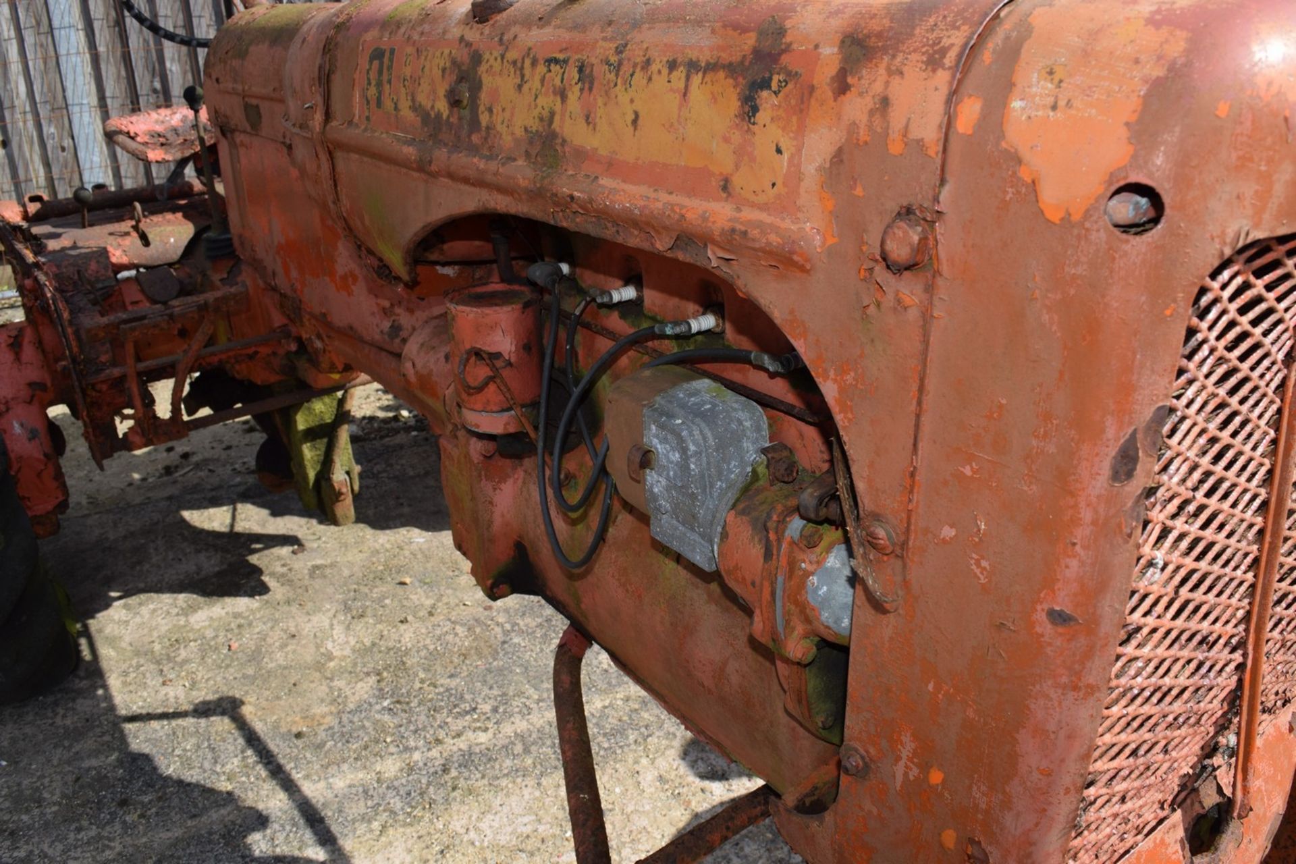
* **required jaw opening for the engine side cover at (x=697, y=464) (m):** 0.09
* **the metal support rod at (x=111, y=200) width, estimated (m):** 0.04
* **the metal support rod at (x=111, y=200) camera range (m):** 2.73
